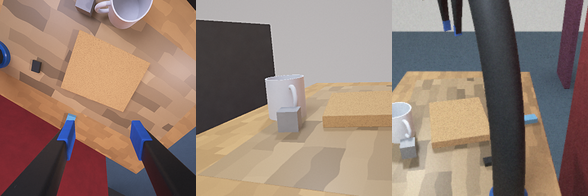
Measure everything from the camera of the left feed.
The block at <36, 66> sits 36.2 centimeters from the gripper's fingertips.
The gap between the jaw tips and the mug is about 36.1 centimeters.
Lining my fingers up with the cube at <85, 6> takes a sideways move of 3.5 centimeters to the left.
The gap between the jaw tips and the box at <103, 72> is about 28.8 centimeters.
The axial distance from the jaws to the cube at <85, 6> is 26.4 centimeters.
